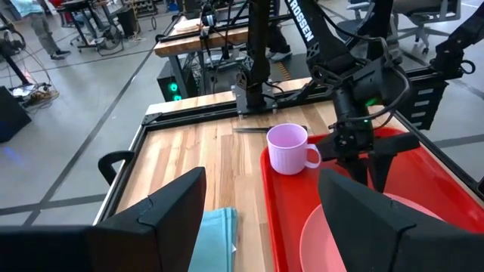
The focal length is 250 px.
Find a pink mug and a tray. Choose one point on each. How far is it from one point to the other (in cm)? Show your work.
Pink mug: pixel (286, 153), depth ≈ 51.8 cm
Tray: pixel (419, 181), depth ≈ 49.1 cm
Gap in the image plane ≈ 27.2 cm
Depth gap = 51.8 - 49.1 = 2.7 cm
Straight-line distance = sqrt(gap in the image plane^2 + depth gap^2) = sqrt(27.2^2 + 2.7^2) = 27.3 cm
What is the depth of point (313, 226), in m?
0.451
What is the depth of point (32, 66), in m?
4.451
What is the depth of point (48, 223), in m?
1.700
